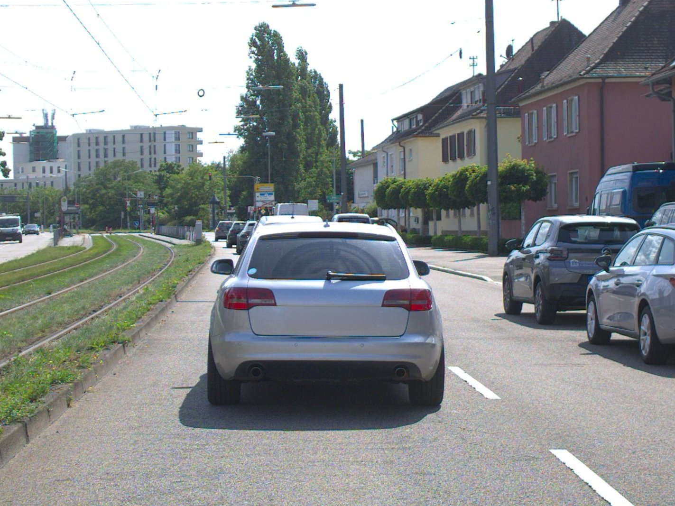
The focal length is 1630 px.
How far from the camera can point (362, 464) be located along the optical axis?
9.99 meters

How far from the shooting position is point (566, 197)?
69.3 metres

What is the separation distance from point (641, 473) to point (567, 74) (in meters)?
63.8

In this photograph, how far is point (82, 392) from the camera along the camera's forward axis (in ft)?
42.3

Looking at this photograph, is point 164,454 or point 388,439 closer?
point 164,454

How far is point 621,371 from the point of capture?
1645 cm

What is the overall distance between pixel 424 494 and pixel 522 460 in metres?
1.50

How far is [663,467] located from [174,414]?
4040 millimetres

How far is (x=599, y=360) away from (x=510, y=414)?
5.19 metres

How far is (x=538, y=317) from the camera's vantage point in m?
25.0

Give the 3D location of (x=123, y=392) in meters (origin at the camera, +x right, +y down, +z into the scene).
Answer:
(-1.84, 1.20, 13.97)

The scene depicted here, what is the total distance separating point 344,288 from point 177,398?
8.27 ft

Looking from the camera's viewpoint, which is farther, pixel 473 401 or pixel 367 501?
pixel 473 401

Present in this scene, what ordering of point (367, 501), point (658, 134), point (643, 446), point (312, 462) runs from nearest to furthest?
1. point (367, 501)
2. point (312, 462)
3. point (643, 446)
4. point (658, 134)

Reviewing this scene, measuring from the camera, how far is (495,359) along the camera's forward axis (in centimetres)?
1773

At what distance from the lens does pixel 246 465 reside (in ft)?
32.8

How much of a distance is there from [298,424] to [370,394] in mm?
575

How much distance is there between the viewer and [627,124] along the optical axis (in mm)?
62354

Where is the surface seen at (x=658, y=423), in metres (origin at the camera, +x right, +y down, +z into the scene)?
(2.42, 1.28, 12.29)

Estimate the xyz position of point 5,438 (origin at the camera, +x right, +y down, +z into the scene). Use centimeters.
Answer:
(-195, 108, 954)

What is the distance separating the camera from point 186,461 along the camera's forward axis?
10.1 meters

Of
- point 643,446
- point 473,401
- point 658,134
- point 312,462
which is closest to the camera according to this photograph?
point 312,462

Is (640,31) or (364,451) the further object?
(640,31)
